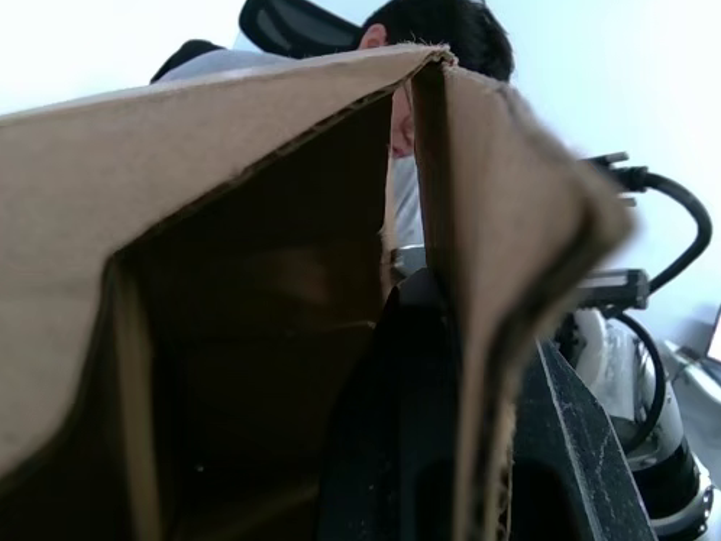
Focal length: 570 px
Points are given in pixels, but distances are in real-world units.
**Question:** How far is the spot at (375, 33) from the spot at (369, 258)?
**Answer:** The distance is about 34.4 inches.

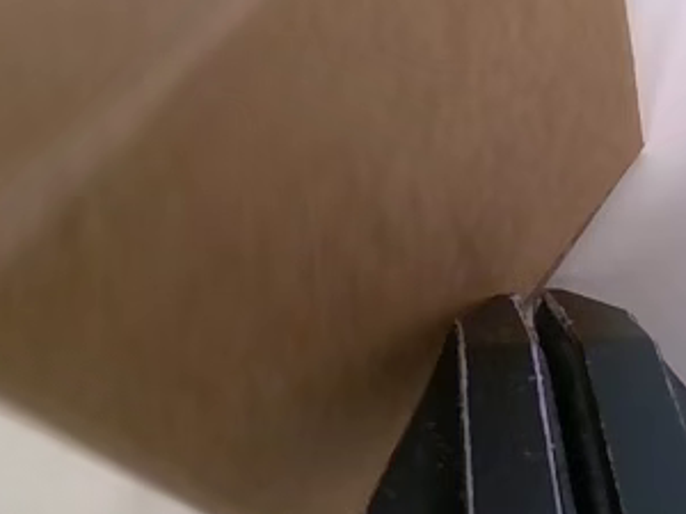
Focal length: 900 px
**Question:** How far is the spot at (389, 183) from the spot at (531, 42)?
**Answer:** The distance is about 0.8 inches.

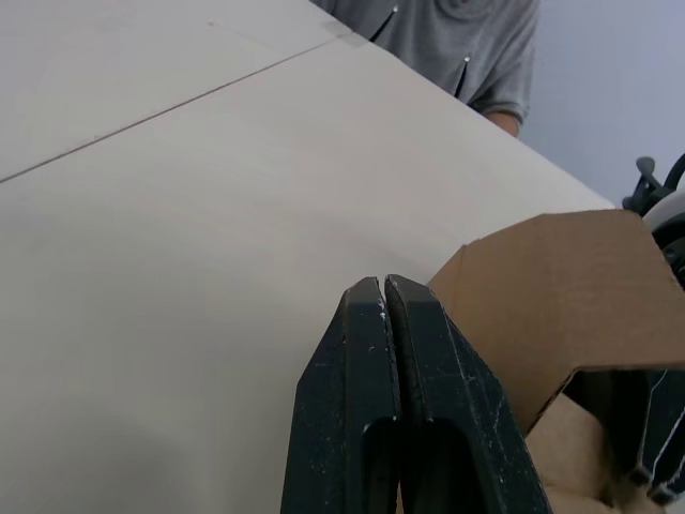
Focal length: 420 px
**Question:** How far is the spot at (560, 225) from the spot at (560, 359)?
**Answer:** The distance is about 1.6 inches.

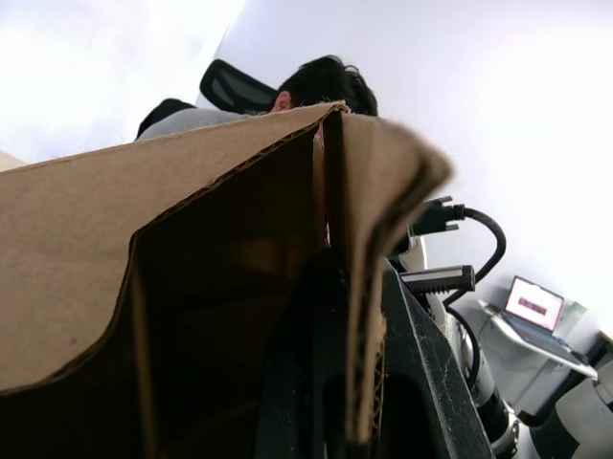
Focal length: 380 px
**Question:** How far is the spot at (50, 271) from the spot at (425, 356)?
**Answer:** The distance is about 2.6 inches.

